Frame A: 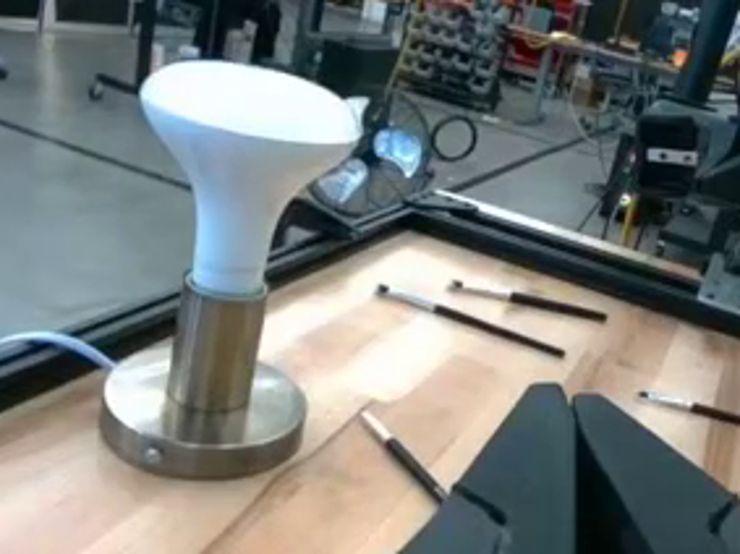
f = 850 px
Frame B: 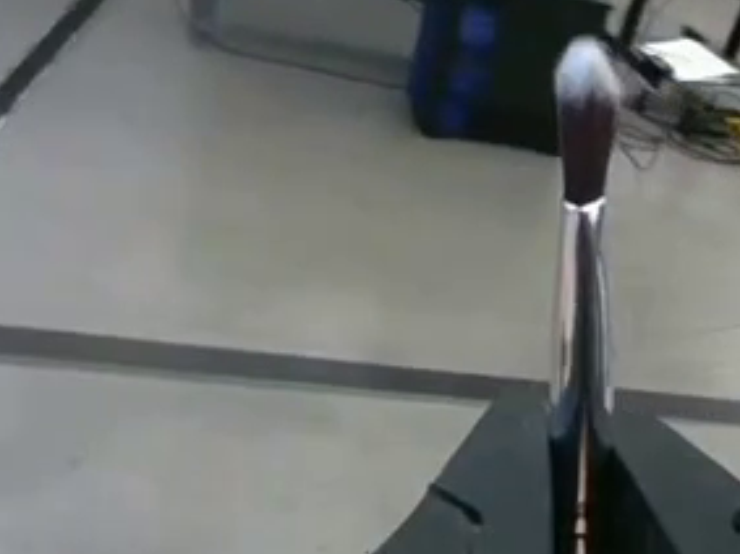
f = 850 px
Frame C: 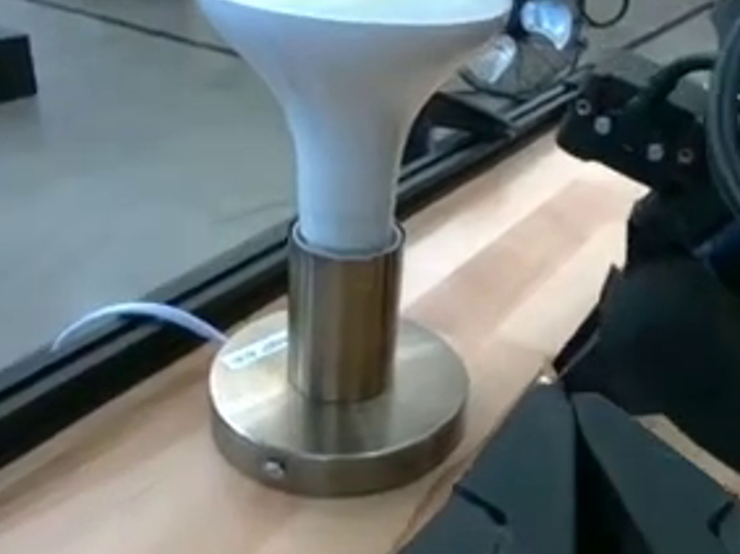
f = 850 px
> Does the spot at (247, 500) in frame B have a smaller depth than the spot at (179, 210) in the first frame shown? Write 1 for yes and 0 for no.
1
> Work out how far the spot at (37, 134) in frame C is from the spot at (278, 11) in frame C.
2739mm
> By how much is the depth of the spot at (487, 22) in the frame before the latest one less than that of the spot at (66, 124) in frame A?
811mm
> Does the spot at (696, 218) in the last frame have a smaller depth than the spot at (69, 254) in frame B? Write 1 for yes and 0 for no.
1
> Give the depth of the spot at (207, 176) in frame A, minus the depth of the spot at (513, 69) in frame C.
-2817mm
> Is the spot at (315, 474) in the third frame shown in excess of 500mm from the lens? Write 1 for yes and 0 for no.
0
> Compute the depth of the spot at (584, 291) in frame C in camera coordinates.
424mm
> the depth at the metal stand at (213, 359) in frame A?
356mm
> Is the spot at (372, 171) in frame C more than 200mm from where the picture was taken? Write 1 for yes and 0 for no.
1
